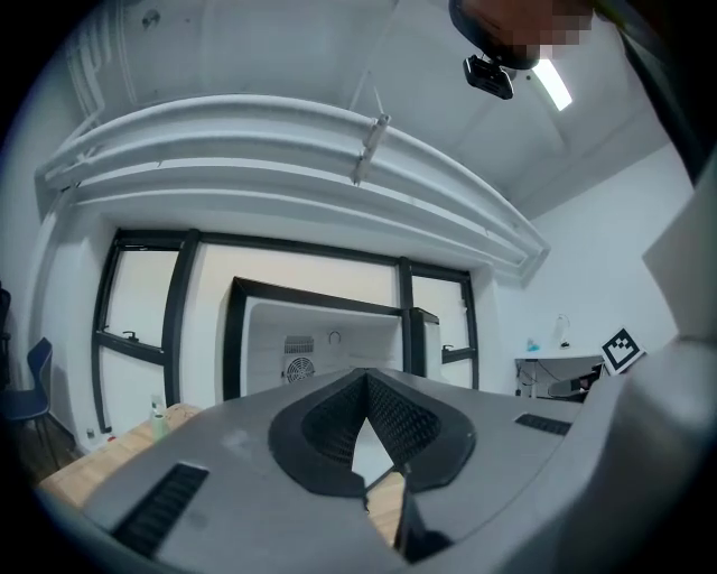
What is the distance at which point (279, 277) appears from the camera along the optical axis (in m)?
1.101

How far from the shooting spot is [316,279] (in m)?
1.194

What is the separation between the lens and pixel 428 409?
6.0cm

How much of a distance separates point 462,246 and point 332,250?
45.63 inches

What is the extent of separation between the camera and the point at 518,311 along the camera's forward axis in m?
1.600

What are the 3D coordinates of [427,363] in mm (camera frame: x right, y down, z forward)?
(178, 207, 416)

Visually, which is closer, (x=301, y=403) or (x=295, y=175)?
(x=301, y=403)

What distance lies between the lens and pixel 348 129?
0.589m

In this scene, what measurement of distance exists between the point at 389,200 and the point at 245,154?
2.919 ft

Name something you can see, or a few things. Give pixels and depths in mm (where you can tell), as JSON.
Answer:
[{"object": "fridge", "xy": [325, 336], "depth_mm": 502}, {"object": "small green bottle", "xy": [157, 414]}]

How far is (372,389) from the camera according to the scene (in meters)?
0.098

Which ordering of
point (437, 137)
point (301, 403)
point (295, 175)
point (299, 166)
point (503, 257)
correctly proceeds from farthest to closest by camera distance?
point (503, 257) → point (437, 137) → point (295, 175) → point (299, 166) → point (301, 403)

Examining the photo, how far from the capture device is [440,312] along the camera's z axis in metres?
1.513

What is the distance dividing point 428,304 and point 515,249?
131.1cm

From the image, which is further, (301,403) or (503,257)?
(503,257)

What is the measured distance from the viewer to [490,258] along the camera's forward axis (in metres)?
1.556

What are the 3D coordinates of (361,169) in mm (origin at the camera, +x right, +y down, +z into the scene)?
(1, -617, 787)

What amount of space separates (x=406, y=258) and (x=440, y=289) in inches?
19.62
